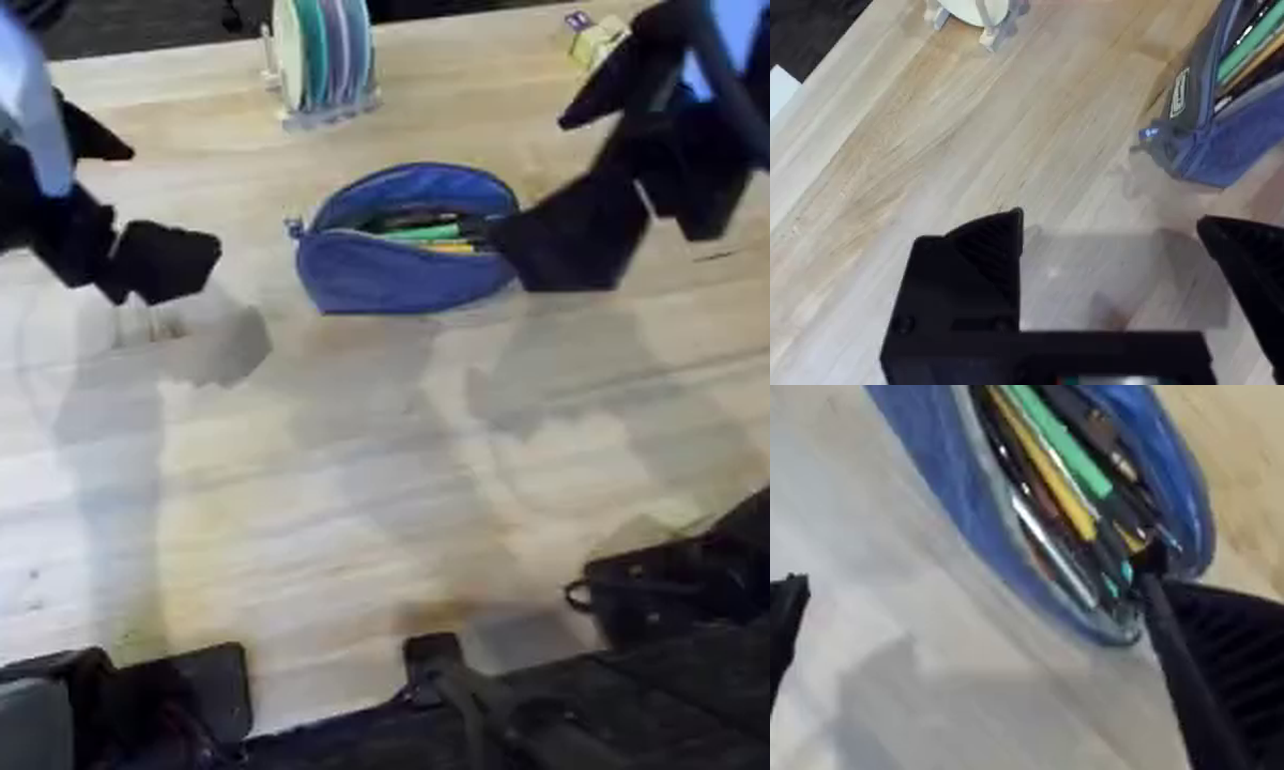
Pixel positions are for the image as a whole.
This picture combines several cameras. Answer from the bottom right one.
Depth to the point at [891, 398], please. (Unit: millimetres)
Approximately 422 mm.

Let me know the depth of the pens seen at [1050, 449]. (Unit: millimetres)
Approximately 417 mm.

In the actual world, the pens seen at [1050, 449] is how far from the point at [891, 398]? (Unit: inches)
Approximately 3.8 in.

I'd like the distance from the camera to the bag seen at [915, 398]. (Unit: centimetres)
Approximately 40.4 cm.

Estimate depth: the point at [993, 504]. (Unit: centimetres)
Approximately 36.7 cm.

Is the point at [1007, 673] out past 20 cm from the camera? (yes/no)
Yes.

